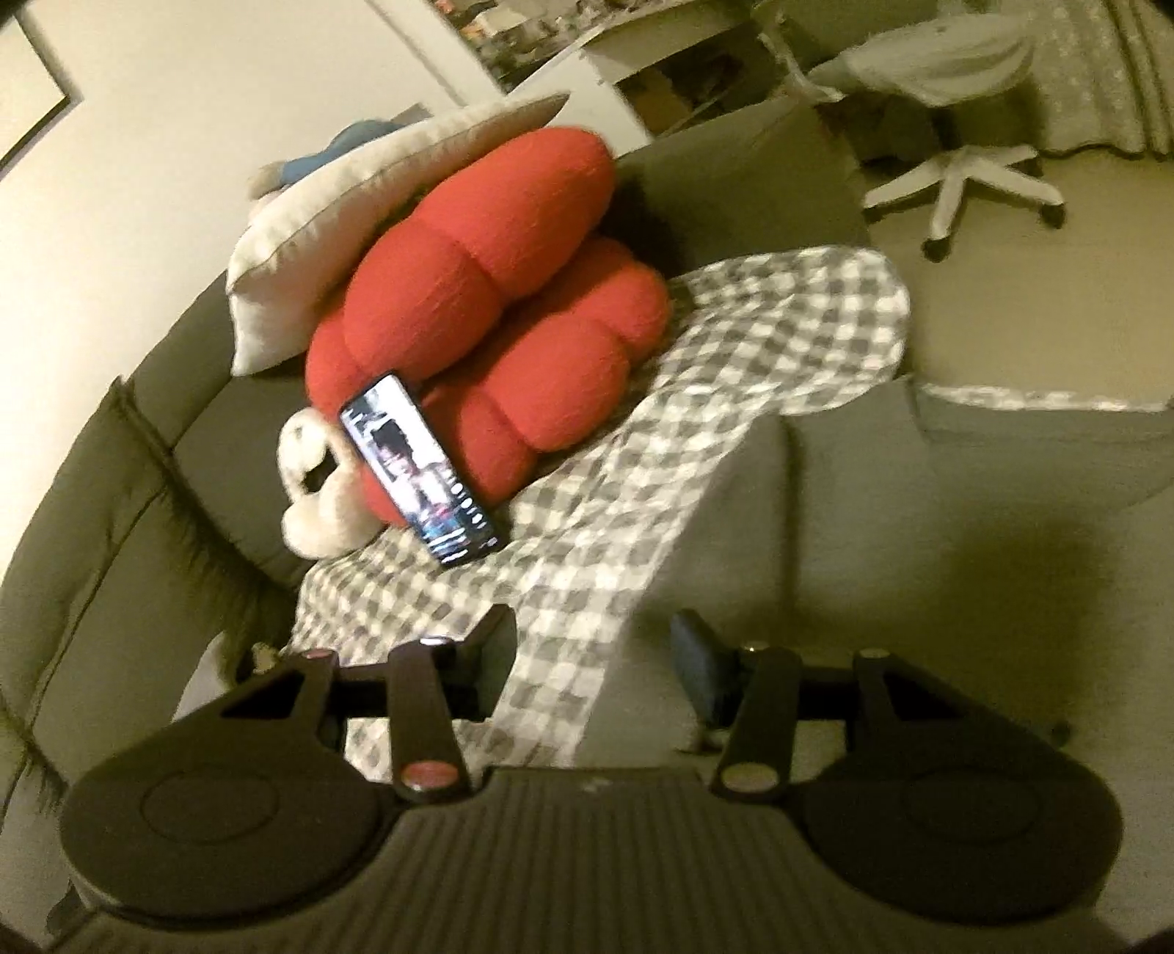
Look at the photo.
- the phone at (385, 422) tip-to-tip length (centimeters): 15.4
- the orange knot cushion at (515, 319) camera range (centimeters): 42.3
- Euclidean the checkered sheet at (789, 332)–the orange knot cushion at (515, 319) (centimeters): 22.1
